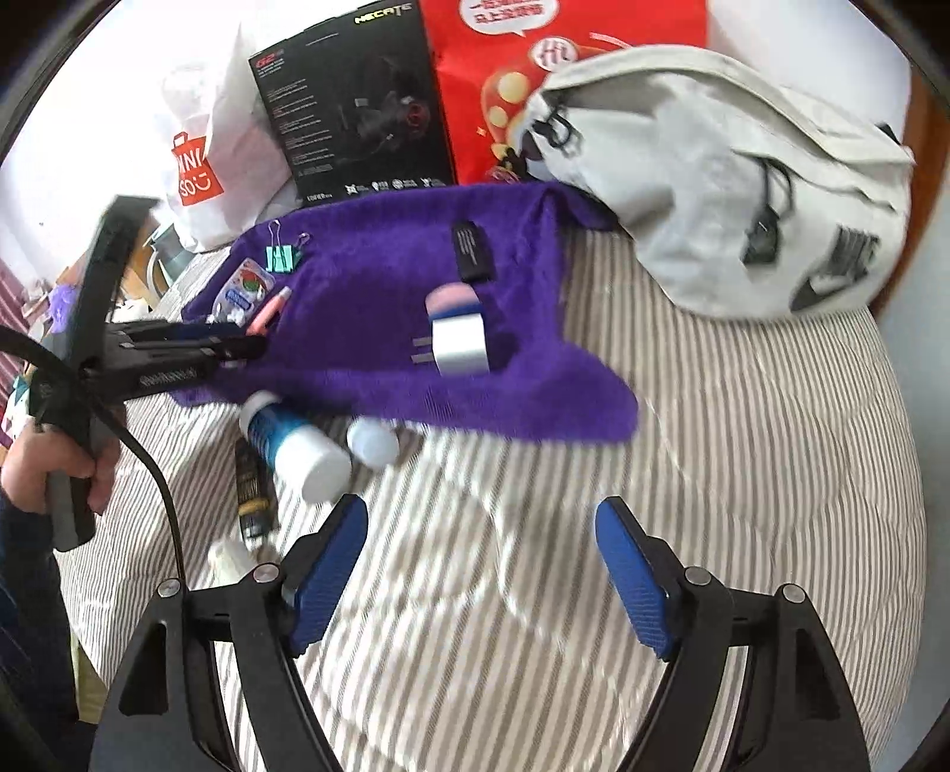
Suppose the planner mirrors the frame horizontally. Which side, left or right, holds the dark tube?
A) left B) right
B
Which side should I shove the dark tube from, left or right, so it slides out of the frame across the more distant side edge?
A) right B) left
B
